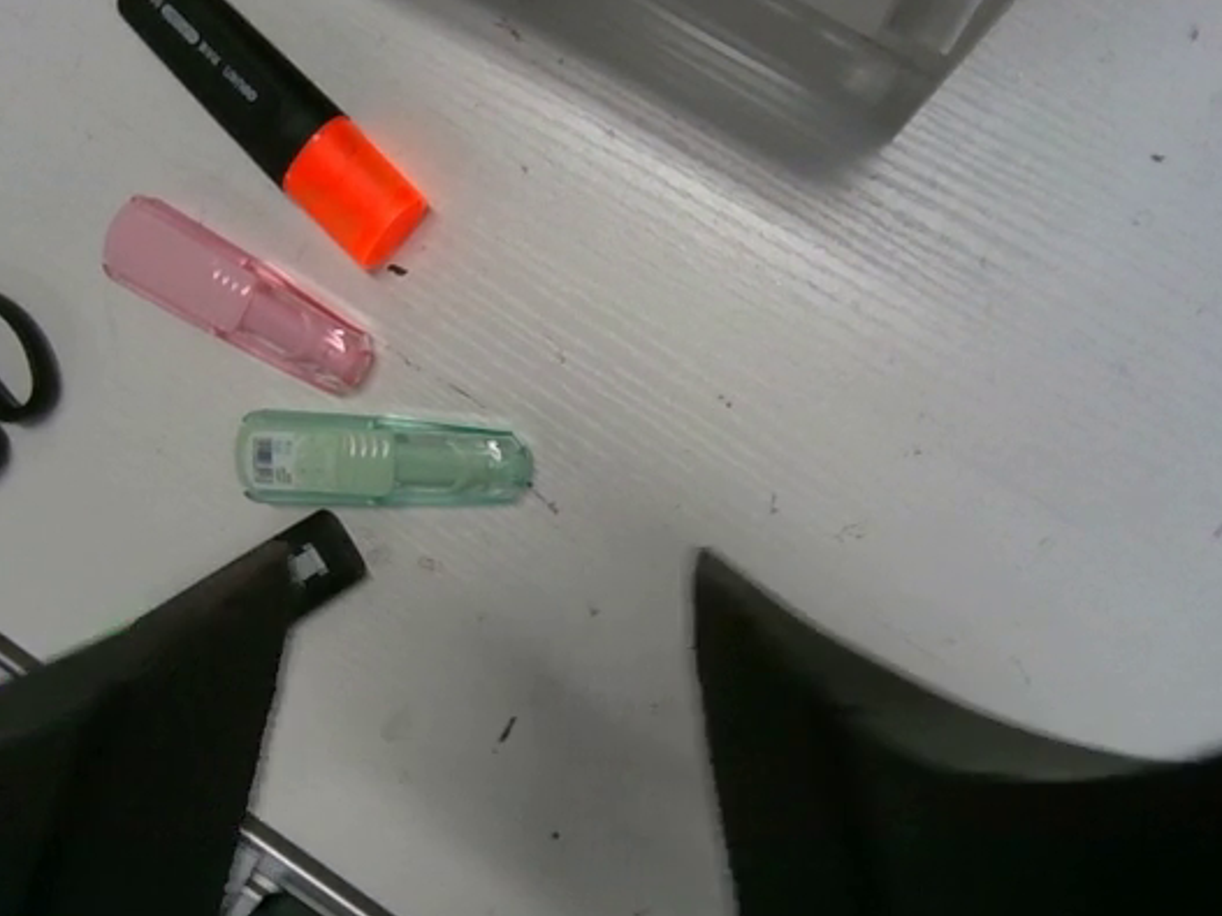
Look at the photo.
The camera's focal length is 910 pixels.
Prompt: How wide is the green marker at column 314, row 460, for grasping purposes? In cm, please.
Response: Approximately 2.4 centimeters.

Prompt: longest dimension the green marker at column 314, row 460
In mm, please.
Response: That's around 84 millimeters.

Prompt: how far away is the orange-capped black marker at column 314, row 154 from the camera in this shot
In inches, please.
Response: It's 9.5 inches away.

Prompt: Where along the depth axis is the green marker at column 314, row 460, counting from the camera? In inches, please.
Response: Looks like 10.1 inches.

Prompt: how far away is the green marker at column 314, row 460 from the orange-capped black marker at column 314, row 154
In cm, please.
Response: I get 8.3 centimeters.

